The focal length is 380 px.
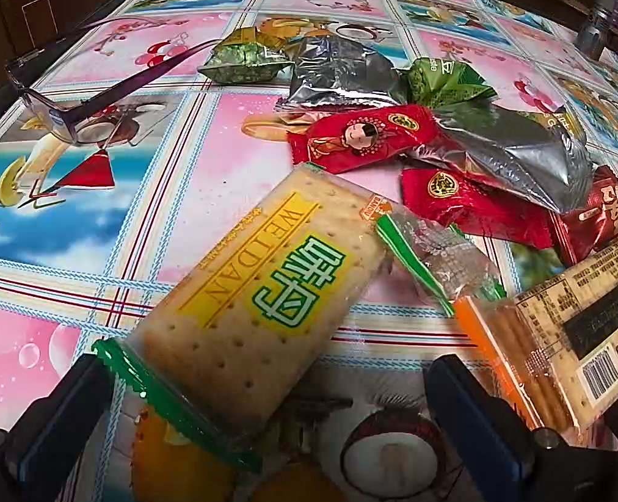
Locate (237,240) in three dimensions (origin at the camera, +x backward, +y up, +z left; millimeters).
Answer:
(-120, 3, 23)

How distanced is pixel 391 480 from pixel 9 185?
21.9 cm

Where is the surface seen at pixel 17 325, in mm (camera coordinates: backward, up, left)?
(-110, -30, 111)

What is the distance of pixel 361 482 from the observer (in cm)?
9.6

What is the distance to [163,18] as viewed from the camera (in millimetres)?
283

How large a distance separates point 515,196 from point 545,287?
0.161 feet

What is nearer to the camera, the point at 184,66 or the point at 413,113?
the point at 413,113

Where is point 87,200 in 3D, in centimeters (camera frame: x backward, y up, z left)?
(-14.9, 2.4, 10.1)

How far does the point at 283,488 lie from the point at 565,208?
0.481 feet

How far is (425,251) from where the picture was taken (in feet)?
0.402

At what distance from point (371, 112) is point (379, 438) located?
0.132 metres

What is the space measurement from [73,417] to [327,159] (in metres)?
0.138

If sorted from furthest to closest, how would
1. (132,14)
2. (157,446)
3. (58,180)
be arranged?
1. (132,14)
2. (58,180)
3. (157,446)

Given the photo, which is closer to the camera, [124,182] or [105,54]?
[124,182]

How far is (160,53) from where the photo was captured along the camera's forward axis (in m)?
0.237

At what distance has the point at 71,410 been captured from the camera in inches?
2.88

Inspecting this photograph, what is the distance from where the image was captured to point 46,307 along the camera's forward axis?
0.384 feet

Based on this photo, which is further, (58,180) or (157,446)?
(58,180)

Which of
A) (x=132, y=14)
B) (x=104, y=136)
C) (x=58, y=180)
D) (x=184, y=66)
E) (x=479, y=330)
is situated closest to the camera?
(x=479, y=330)

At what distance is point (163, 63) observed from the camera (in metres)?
0.181

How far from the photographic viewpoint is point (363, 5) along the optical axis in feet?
1.091

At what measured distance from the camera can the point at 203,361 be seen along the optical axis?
9.6 centimetres

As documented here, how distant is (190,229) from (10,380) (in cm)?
9.5
